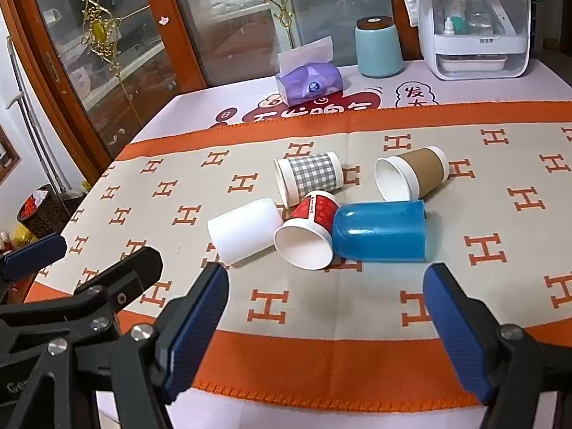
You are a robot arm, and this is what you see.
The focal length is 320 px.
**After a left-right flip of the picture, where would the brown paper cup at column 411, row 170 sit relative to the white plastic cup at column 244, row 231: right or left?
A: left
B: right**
A

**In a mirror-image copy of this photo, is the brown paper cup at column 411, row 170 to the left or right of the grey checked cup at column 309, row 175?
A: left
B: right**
A

